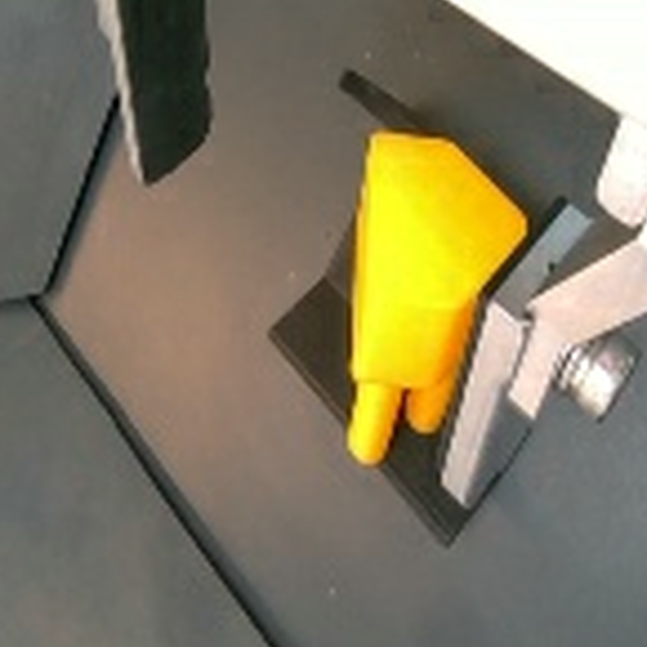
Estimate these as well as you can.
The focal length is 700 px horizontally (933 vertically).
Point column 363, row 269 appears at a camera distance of two hundred sixty-five millimetres.
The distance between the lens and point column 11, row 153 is four hundred forty-one millimetres.
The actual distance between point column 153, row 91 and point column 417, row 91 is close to two hundred twenty-five millimetres.
